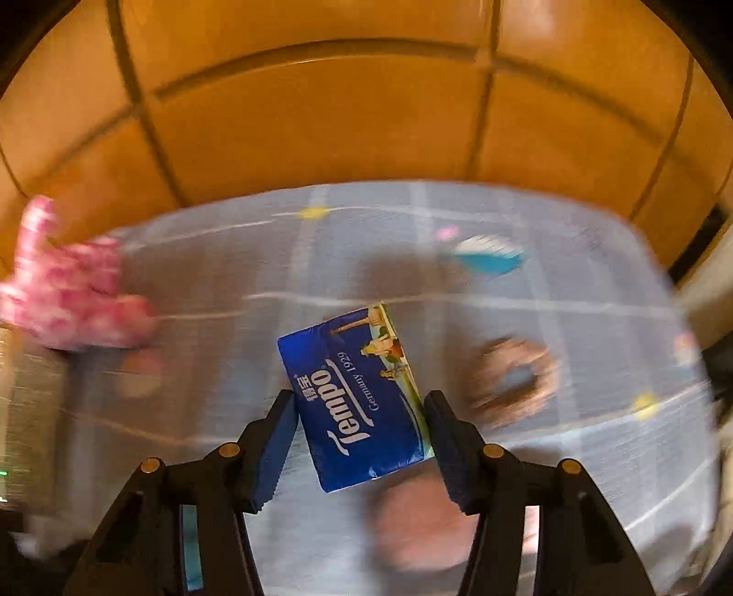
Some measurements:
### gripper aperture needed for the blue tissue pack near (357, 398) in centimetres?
4.9 centimetres.

